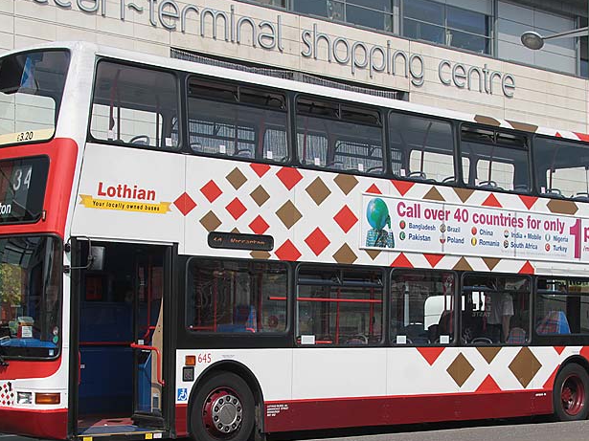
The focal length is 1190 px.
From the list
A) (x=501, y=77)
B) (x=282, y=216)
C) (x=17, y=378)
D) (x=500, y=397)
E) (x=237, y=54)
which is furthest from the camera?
(x=501, y=77)

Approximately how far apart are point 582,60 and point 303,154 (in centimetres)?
4186

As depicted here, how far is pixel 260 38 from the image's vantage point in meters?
41.4

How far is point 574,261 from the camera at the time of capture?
780 inches

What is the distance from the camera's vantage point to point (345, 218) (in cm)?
1643

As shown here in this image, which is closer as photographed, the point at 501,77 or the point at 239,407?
the point at 239,407

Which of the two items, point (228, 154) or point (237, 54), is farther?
point (237, 54)

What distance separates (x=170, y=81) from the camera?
14.7m

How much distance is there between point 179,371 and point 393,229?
14.1 ft

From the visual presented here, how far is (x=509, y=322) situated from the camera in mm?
18797

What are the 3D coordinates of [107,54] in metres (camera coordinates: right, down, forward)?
(-2.17, -1.94, 13.89)

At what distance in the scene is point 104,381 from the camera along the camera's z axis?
49.0 feet

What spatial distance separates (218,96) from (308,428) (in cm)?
453

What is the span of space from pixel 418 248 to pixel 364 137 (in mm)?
1850

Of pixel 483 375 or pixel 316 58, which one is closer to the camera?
pixel 483 375

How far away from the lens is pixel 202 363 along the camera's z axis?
14536 mm

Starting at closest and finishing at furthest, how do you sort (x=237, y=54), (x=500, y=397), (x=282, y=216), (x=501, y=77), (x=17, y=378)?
(x=17, y=378) → (x=282, y=216) → (x=500, y=397) → (x=237, y=54) → (x=501, y=77)

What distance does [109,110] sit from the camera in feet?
45.1

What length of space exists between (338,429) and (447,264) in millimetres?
3085

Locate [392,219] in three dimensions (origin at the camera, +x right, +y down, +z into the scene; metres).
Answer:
(1.39, -0.01, 17.03)

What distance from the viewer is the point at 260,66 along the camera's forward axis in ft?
136

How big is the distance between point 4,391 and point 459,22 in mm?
38774

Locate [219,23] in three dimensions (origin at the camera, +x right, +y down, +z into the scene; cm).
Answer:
(-251, -661, 4025)
